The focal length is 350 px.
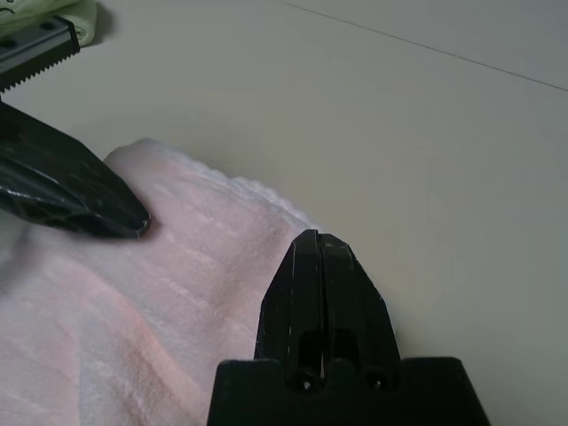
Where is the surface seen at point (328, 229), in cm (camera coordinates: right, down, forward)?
(2.8, 0.9, 19.6)

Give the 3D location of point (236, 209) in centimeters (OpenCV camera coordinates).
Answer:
(-1.7, -0.2, 14.4)

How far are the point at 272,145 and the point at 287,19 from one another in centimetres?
20.8

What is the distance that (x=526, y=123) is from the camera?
254 mm

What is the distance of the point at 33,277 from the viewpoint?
140 mm

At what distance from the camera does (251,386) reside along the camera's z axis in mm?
60

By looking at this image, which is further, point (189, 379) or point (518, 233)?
point (518, 233)

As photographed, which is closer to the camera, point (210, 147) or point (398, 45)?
point (210, 147)

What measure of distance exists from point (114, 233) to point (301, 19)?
33.3 centimetres

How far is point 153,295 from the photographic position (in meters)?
0.126

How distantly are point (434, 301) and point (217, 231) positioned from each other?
109 mm

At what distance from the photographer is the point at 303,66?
312 mm

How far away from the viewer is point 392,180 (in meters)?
0.221

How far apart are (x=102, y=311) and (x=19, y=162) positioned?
0.069 m

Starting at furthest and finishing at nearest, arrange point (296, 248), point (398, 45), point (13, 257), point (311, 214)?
point (398, 45) > point (311, 214) > point (13, 257) > point (296, 248)

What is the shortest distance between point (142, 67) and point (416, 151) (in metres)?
0.248

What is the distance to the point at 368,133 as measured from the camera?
251 millimetres

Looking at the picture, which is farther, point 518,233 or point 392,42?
point 392,42

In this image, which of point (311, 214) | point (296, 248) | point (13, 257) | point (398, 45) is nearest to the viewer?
point (296, 248)

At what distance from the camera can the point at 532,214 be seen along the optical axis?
0.201m

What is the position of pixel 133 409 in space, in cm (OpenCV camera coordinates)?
(-4.3, 5.8, 10.4)

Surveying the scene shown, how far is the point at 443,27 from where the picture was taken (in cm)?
35.3

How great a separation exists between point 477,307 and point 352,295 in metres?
0.115
